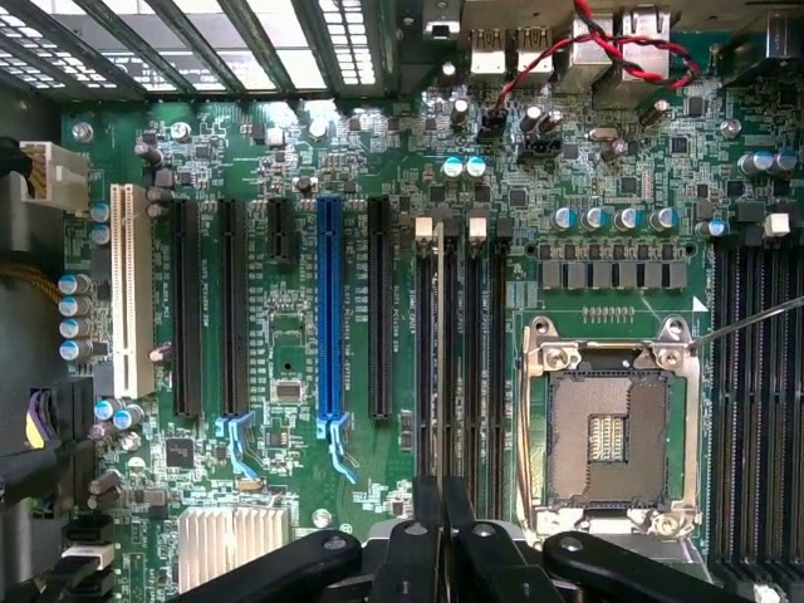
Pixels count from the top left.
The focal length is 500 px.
**How broad is the bare CPU socket at (607, 434)? In cm, please. Leave out the unit.**
4.8

**How far away does the bare CPU socket at (607, 434) sit from the point where this was shot? In cm, please. Leave out the unit.**
20.7

